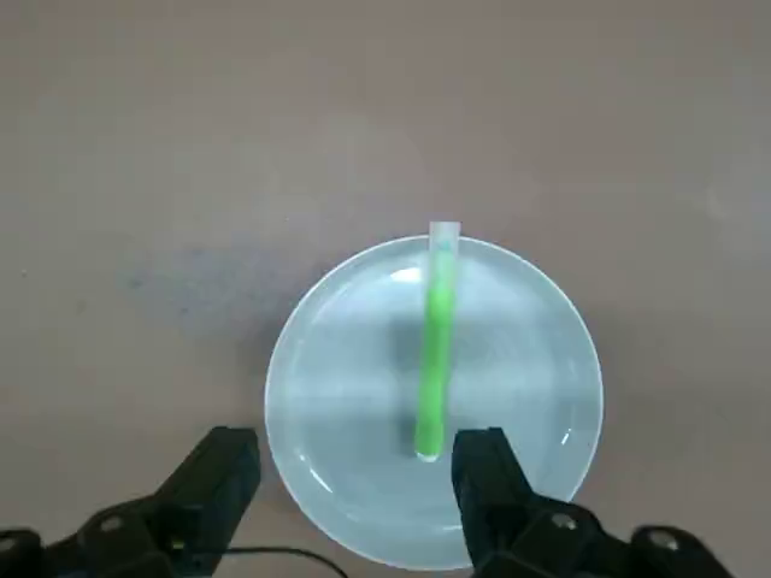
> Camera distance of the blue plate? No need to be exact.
about 10 in
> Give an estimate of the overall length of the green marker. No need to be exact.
about 5 in
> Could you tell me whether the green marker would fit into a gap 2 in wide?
yes
